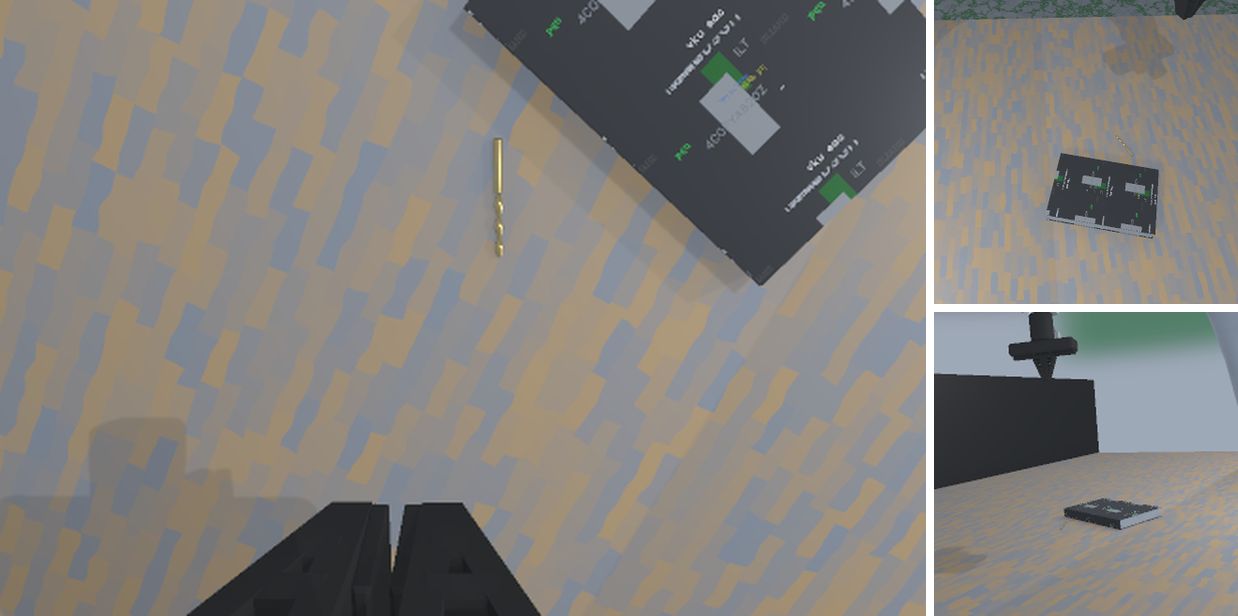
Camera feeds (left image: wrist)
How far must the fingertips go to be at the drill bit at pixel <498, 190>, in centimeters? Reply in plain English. The drill bit at pixel <498, 190> sits 29.7 cm from the gripper's fingertips.
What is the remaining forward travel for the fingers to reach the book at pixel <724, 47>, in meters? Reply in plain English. Measured along the approach axis, the fingertips are short of the book at pixel <724, 47> by 0.281 m.
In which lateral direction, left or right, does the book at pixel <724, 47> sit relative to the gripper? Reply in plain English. Compared with the jaws, the book at pixel <724, 47> is off to the right.
